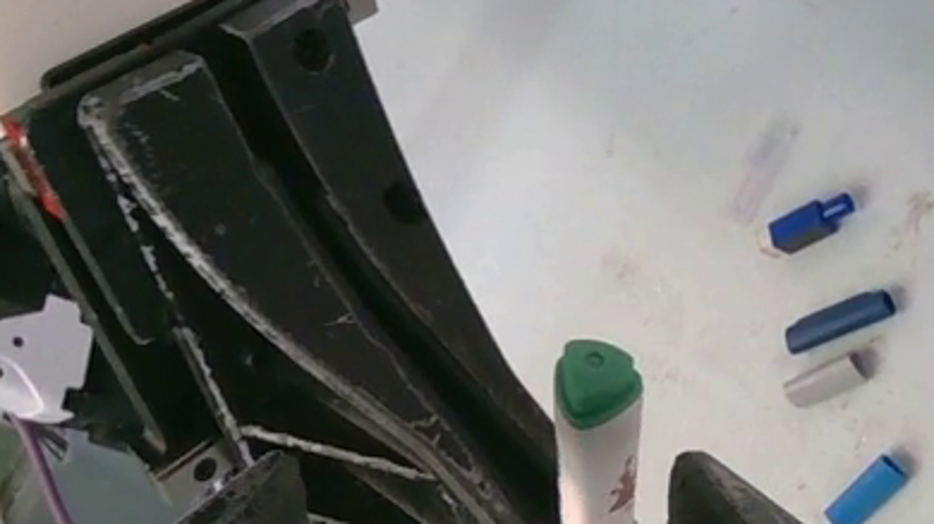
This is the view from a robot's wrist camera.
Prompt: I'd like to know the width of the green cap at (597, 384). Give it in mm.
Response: 12 millimetres

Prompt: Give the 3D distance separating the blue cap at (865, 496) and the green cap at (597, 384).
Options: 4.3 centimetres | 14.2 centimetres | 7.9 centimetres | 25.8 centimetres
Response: 25.8 centimetres

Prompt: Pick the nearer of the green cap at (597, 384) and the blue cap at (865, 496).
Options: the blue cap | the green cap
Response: the green cap

